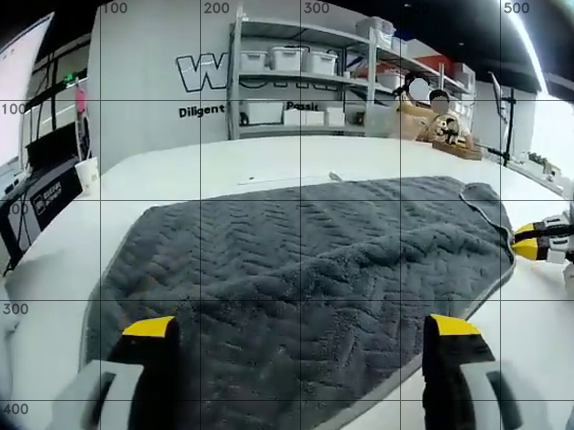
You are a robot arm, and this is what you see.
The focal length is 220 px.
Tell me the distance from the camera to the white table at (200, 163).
Its depth is about 55.9 cm.
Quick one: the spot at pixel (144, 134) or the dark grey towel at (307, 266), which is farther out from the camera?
The more distant is the spot at pixel (144, 134).
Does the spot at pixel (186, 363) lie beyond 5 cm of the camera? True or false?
True.
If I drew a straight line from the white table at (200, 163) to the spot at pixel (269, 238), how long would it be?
Around 41.8 cm.
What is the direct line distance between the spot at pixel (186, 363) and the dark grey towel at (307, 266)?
That's roughly 12.8 cm.
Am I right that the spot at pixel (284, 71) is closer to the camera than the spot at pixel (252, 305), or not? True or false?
False.
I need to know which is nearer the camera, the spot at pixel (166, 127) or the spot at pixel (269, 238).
It looks like the spot at pixel (269, 238) is nearer.
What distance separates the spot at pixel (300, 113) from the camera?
Maybe 223.7 cm.
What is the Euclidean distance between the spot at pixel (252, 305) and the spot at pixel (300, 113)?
238.9 cm
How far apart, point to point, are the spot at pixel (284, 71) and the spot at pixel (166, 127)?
Around 142.8 cm.
